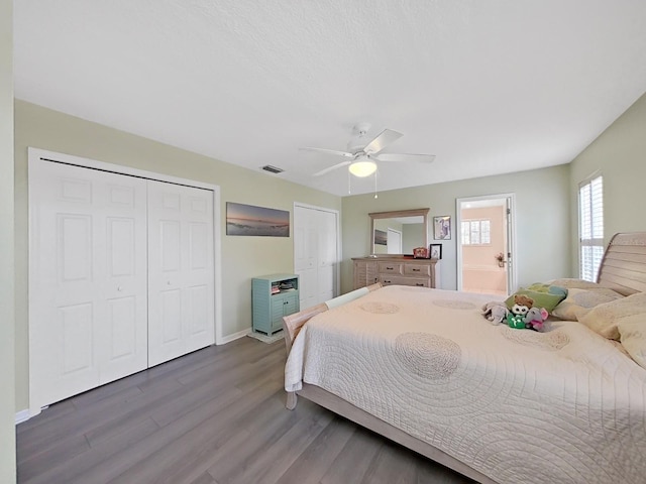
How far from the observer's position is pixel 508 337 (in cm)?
139

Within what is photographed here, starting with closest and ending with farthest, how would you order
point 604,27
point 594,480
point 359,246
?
1. point 594,480
2. point 604,27
3. point 359,246

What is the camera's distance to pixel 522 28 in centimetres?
117

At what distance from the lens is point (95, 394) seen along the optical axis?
2.02 metres

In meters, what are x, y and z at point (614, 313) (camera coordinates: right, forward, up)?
(1.58, 1.26, -0.39)

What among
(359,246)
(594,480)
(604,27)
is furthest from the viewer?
(359,246)

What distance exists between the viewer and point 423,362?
130 centimetres

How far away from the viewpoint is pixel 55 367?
1883 mm

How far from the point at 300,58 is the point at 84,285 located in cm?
254

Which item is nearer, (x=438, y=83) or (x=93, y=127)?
(x=438, y=83)

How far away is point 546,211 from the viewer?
337cm

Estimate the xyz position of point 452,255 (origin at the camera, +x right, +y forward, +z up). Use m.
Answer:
(2.27, 4.06, -0.24)

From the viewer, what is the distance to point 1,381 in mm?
759

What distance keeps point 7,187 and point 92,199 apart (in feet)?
5.47

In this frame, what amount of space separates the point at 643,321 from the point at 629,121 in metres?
1.80

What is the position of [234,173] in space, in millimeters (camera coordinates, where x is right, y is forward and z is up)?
(-1216, 3195, 938)

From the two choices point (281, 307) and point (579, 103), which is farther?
point (281, 307)

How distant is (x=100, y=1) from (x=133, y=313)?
2.38 meters

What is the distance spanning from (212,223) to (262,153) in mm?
1095

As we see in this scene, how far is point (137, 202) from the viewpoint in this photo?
92.6 inches

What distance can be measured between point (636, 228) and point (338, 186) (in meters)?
3.47

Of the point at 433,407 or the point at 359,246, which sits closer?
the point at 433,407

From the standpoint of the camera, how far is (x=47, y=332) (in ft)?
6.08
